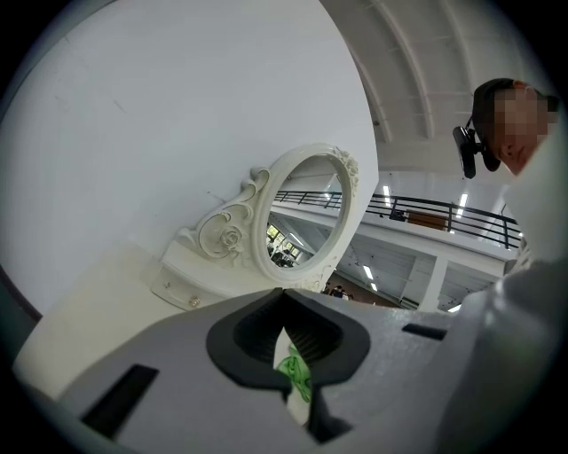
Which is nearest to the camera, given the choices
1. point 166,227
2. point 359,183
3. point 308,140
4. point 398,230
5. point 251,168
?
point 166,227

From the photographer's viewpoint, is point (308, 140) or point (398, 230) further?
point (398, 230)

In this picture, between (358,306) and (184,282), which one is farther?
(184,282)

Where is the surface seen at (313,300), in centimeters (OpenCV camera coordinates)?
(2.1, 5.2, 8.6)

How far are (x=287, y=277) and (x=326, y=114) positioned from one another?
2.653ft

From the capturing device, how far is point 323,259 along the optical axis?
68.1cm

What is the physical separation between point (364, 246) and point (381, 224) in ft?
3.964

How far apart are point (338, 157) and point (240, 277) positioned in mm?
668

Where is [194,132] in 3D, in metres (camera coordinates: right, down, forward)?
(-0.246, -0.261, 0.285)

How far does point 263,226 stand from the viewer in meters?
0.428

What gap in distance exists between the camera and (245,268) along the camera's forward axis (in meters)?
0.436

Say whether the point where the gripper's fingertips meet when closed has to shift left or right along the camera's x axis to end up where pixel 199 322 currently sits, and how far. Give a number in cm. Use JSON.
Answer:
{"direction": "left", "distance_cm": 5.5}

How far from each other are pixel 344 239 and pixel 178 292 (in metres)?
0.825

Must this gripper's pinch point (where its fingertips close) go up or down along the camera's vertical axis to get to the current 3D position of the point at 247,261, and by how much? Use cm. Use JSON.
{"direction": "down", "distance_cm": 6.4}

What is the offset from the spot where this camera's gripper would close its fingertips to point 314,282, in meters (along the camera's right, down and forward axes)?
(0.161, 0.251, 0.574)

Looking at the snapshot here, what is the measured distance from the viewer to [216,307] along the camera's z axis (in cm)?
7.6

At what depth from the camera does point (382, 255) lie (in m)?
3.403

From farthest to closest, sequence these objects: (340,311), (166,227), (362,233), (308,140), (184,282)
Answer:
1. (362,233)
2. (308,140)
3. (166,227)
4. (184,282)
5. (340,311)

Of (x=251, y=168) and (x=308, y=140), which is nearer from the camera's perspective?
(x=251, y=168)

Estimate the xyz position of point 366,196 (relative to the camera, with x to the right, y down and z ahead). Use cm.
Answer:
(65.3, -23.8, 94.7)

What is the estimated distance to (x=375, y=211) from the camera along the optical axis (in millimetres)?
3297

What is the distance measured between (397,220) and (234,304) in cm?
360.6

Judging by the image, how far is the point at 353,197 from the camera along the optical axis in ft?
2.343

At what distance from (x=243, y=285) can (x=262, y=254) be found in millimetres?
134

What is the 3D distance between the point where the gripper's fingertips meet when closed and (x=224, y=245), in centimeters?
31.3

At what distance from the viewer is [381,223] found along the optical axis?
8.852 feet

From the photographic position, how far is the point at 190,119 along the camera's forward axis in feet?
0.871
